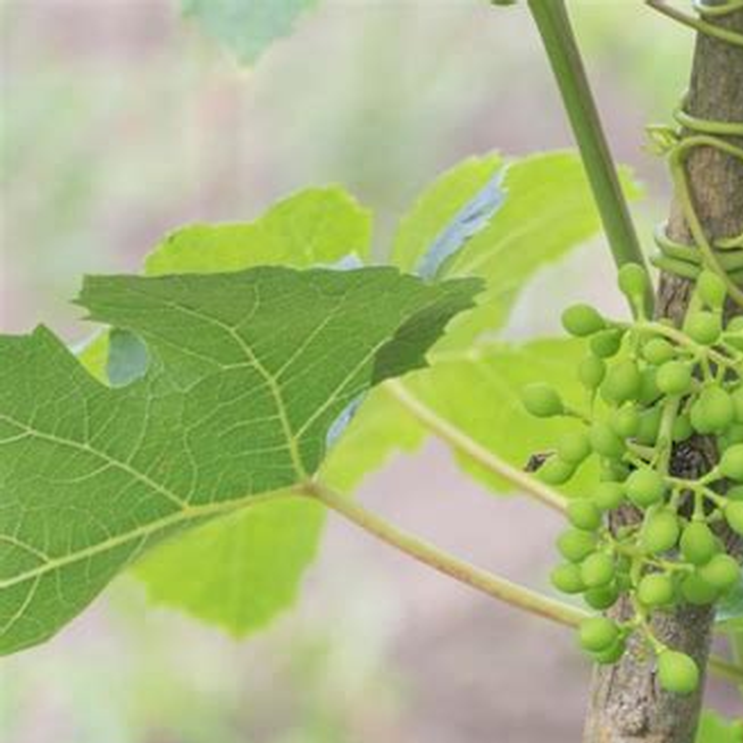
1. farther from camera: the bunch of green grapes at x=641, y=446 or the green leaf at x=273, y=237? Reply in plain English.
Between the bunch of green grapes at x=641, y=446 and the green leaf at x=273, y=237, the greater distance from the camera belongs to the green leaf.
